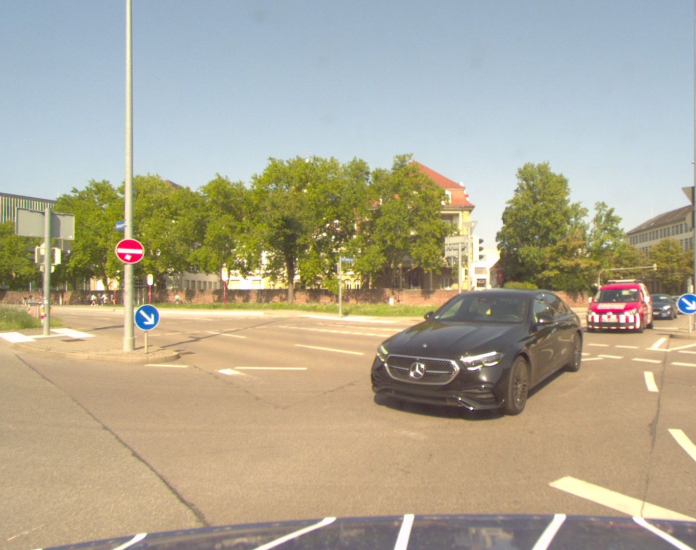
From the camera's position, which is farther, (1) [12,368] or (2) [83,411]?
(1) [12,368]

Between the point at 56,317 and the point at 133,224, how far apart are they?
4332cm

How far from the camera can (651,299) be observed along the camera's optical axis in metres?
14.5

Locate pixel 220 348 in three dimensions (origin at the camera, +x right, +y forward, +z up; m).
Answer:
(-3.58, 13.55, -2.13)

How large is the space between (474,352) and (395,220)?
44.6m

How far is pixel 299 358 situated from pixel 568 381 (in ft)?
20.0

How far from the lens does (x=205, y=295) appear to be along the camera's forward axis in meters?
63.6

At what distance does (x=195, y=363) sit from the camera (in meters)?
10.8

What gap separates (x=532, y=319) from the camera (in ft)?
22.6

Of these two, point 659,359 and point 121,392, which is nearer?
point 121,392

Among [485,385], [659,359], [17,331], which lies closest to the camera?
[485,385]

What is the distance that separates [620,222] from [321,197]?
140 ft

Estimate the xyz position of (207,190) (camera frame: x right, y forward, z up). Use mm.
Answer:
(-17034, 59503, 10541)

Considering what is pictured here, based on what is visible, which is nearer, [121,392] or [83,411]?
[83,411]

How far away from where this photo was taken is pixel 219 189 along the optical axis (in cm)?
5717

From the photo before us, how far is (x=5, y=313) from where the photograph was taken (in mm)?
22034

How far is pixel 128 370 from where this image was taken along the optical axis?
10312 mm

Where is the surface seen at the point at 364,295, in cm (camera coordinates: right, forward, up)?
(248, 5692, -261)

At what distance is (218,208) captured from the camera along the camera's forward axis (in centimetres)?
5865

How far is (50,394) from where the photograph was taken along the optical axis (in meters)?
8.20

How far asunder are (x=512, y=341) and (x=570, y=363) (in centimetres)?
218

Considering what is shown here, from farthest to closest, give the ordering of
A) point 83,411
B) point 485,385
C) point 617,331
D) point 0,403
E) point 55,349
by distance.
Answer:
point 617,331 > point 55,349 > point 0,403 > point 83,411 > point 485,385

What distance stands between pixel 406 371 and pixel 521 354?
146cm
